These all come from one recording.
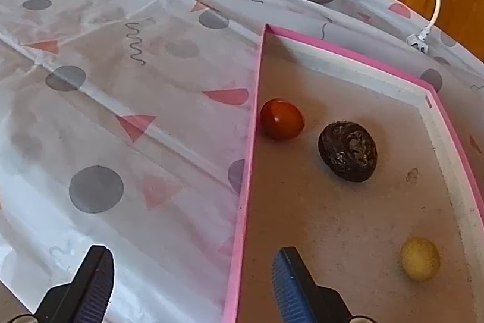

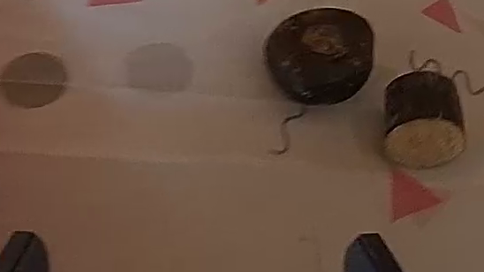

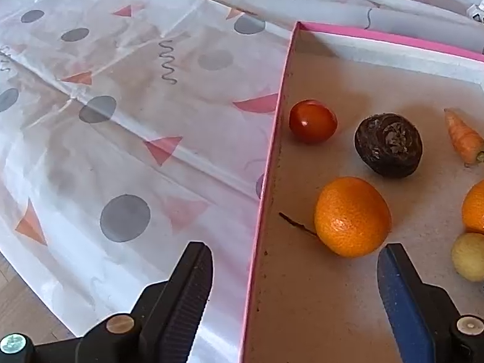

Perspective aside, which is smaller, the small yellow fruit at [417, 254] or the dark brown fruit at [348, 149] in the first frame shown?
the small yellow fruit

